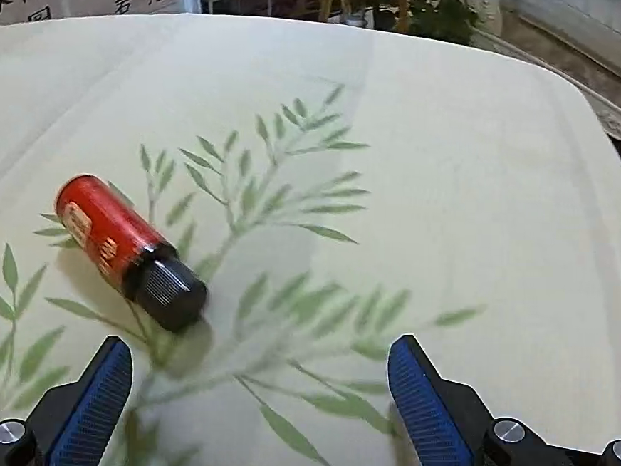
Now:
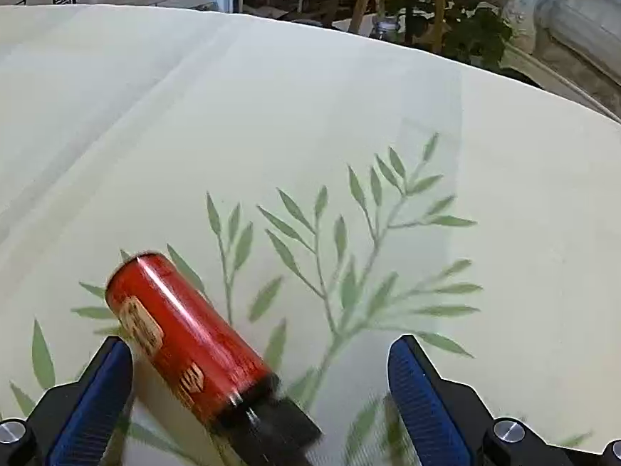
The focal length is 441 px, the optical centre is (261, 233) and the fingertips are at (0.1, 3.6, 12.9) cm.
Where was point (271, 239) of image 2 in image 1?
[188, 169]
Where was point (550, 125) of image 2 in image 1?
[458, 70]
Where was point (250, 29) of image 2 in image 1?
[189, 23]
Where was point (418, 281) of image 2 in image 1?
[309, 188]
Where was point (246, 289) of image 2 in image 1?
[166, 204]
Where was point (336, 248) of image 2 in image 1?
[240, 171]
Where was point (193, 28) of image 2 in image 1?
[141, 27]
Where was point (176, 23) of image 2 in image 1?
[127, 26]
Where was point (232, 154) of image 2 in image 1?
[163, 116]
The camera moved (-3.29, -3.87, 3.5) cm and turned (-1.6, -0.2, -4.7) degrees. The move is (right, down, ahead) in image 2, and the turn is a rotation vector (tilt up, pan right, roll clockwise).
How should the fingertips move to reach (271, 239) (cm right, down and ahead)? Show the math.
Match in image 1: (188, 169)
Lens distortion: small
Without the rotation = (188, 169) rotated by (1.6, 0.2, 4.7) degrees = (195, 151)
Shift in y = 151 - 239 = -88 px
Pixels from centre = 151 - 233 = -82 px
Depth = (focal length * move down - pixels from centre * move ahead) / shift = (441 * (-3.87) - (-82) * 3.5) / (-88) = (-1706.67 - (-287)) / (-88) = -1419.67 / (-88) = 16.1 cm
Right of the camera = (x - centre x) * depth / focal length = (271 - 261) * 16.1 / 441 = 0.4 cm
Down from the camera = (y - centre y) * depth / focal length = (239 - 233) * 16.1 / 441 = 0.2 cm
From the fingertips = (right, down, depth) - fingertips = (0.4, 0.2, 16.1) - (0.1, 3.6, 12.9) = (0.3, -3.4, 3.2) cm
Between the fingers? no
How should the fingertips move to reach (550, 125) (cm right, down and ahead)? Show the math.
Match in image 1: (458, 70)
Lens distortion: too large to triangulate
Depth: about 21.8 cm
Right of the camera: about 17.4 cm
Down from the camera: about -6.5 cm
From the fingertips = (right, down, depth) - fingertips = (17.4, -6.5, 21.8) - (0.1, 3.6, 12.9) = (17.3, -10.1, 8.9) cm
Between the fingers? no
